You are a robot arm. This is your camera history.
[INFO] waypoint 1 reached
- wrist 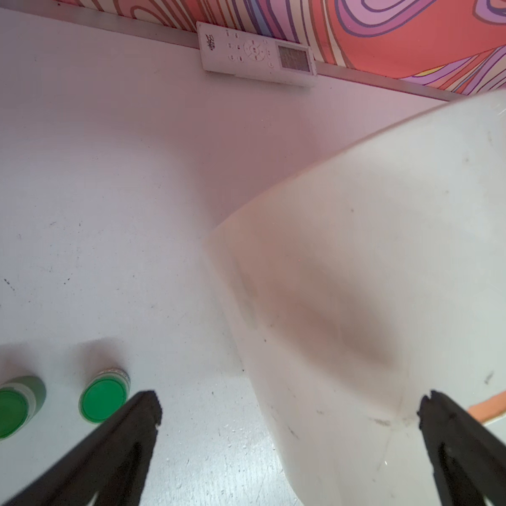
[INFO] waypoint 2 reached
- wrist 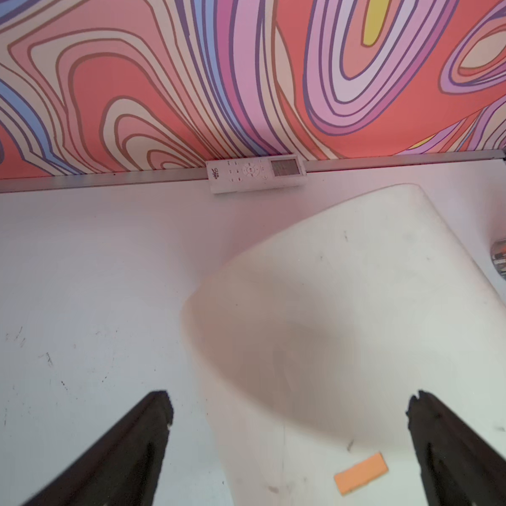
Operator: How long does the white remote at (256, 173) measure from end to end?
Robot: ~15.4 centimetres
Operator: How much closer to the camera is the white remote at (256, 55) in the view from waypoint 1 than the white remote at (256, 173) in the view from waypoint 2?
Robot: 8.7 centimetres
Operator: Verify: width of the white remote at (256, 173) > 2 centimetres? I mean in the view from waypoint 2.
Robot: Yes
